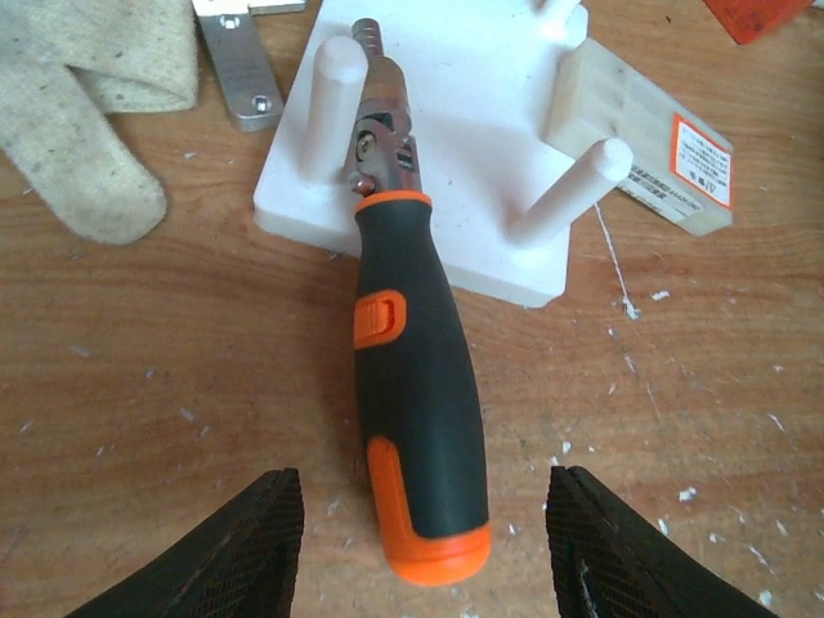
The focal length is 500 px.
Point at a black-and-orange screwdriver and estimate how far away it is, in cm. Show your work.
Pixel: (412, 386)
Endpoints: (354, 309), (450, 294)
Size in pixels = √((450 − 354)² + (309 − 294)²) = 97 px
Physical size ≈ 3.0 cm
Depth = focal length × physical size ÷ size in pixels = 500 × 3.0 ÷ 97 = 15.5 cm
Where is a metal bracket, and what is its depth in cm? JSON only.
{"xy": [238, 65], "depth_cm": 19.2}
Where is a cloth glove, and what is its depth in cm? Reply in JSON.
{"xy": [90, 116], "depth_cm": 16.2}
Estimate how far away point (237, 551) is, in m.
0.068
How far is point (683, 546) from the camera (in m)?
0.193
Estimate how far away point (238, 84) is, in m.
0.190
